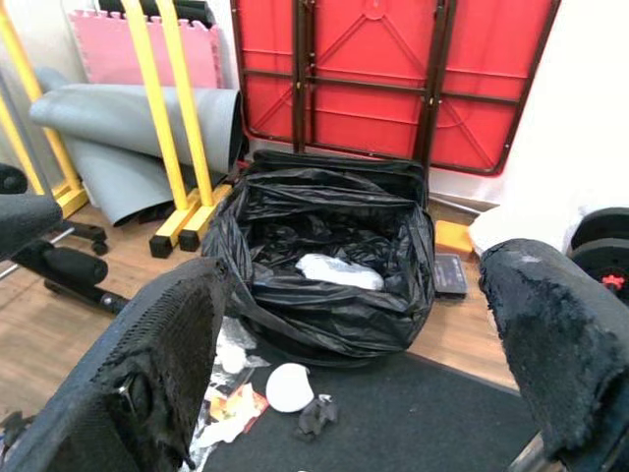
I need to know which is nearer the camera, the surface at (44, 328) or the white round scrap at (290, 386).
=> the white round scrap at (290, 386)
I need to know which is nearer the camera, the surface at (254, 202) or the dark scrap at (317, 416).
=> the dark scrap at (317, 416)
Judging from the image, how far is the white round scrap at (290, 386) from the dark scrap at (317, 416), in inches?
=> 3.1 inches
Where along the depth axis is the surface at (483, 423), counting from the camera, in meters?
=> 0.787 meters
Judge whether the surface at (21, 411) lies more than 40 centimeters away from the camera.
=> yep
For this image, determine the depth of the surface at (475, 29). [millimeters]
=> 979 millimeters
